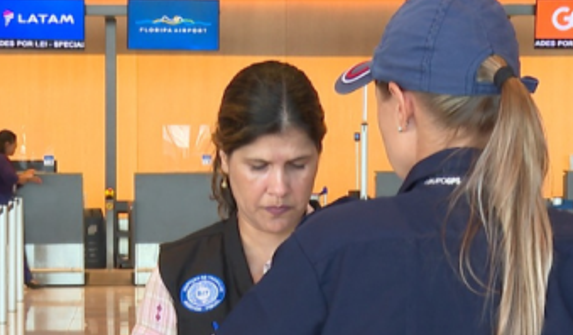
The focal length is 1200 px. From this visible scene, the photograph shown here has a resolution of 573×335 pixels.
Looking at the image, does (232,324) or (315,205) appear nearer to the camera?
(232,324)

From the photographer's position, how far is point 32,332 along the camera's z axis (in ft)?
30.4

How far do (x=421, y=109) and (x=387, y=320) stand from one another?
284 millimetres

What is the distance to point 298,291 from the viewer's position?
1.45 m

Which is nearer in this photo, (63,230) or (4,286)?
(4,286)

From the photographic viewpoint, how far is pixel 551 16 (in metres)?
14.4

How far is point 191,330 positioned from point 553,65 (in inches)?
581

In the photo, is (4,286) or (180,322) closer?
(180,322)

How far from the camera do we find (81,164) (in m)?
15.8

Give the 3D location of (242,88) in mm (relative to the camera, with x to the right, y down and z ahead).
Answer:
(-80, -142, 2204)

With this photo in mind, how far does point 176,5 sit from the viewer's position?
46.5ft

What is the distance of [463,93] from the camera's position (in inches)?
59.4

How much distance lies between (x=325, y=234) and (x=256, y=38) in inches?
573

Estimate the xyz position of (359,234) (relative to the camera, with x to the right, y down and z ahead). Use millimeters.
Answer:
(87, 80, 1443)

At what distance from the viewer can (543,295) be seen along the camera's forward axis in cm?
139

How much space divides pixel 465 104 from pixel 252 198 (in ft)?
2.40

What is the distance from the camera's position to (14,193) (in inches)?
489

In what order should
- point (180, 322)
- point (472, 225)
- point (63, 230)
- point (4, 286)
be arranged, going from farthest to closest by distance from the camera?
point (63, 230) > point (4, 286) > point (180, 322) > point (472, 225)

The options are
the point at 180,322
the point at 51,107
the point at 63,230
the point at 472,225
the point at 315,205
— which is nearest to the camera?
the point at 472,225

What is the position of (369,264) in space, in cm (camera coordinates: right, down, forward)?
(10, 12, 143)

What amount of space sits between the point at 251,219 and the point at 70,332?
7.40 meters

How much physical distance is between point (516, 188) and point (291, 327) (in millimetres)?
315

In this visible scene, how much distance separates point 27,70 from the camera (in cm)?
1572
